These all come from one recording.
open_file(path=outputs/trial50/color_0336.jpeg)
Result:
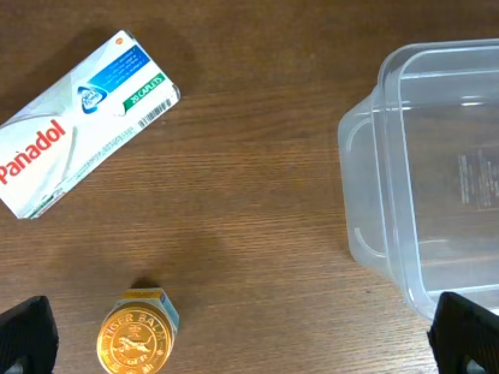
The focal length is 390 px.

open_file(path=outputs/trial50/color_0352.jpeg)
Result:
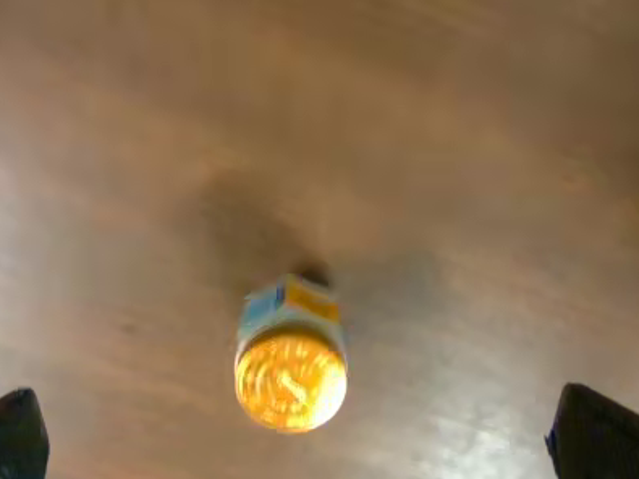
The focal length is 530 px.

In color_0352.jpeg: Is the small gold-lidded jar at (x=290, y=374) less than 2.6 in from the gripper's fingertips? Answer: no
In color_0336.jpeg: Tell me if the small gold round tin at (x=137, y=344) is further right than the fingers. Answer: no
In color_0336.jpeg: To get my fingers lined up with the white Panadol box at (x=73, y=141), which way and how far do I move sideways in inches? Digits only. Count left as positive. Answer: +4.0
